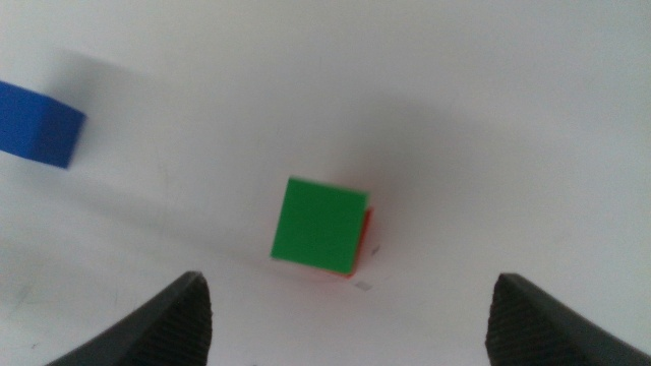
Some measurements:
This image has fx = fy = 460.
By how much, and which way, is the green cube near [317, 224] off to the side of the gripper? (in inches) 0.4 inches left
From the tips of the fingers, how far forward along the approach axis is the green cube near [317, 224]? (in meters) 0.133 meters
